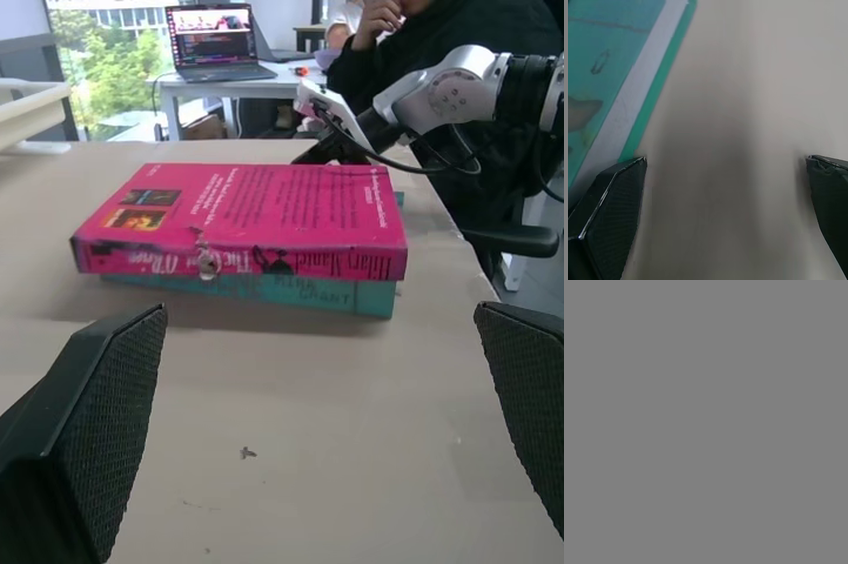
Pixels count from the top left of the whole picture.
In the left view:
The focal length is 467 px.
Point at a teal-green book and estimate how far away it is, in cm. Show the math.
Location: (289, 293)
Edges: (105, 275), (394, 301)
Size in pixels = sqrt((394 - 105)^2 + (301 - 275)^2) = 290 px
True size: about 22.1 cm
Distance from the camera = focal length * true size / size in pixels = 467 * 22.1 / 290 = 35.6 cm
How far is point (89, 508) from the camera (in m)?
0.064
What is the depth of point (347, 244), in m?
0.303
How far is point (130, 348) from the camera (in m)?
0.081
